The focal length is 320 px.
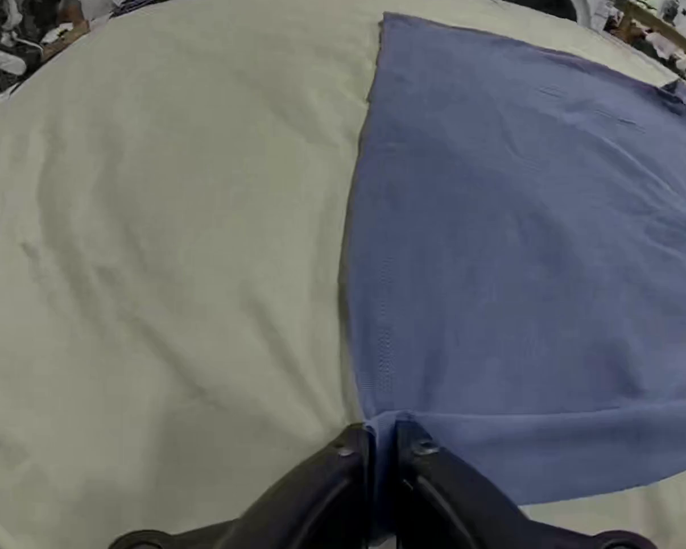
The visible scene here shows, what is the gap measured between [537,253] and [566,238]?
28mm

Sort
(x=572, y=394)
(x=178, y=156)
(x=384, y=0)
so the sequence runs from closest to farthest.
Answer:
1. (x=572, y=394)
2. (x=178, y=156)
3. (x=384, y=0)

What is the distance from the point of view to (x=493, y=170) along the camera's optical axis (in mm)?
202

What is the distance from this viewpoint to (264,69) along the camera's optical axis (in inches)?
9.73

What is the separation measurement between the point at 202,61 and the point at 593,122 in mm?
393

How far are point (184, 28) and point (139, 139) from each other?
30.3 centimetres

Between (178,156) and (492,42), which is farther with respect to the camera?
(492,42)

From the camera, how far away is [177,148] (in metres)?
0.199

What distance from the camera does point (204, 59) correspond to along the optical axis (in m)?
0.269

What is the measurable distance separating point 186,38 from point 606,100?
514 mm

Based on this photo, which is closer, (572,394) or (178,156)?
(572,394)

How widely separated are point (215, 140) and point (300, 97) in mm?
72

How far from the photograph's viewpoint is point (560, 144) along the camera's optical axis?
217 millimetres

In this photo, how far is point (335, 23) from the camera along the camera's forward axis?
319 millimetres

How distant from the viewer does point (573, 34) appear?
0.448 m

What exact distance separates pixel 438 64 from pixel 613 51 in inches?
25.09

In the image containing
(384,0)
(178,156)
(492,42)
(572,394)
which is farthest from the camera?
(384,0)

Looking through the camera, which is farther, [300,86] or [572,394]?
[300,86]

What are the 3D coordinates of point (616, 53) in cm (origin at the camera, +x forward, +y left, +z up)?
(43.9, -60.3, 52.2)

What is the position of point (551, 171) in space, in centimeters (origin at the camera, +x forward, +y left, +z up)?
(20.5, -15.7, 8.1)

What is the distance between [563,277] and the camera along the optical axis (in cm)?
17.7

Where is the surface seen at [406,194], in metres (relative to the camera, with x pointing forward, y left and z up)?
(0.198, -0.039, 0.051)

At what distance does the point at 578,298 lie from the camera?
17.2cm
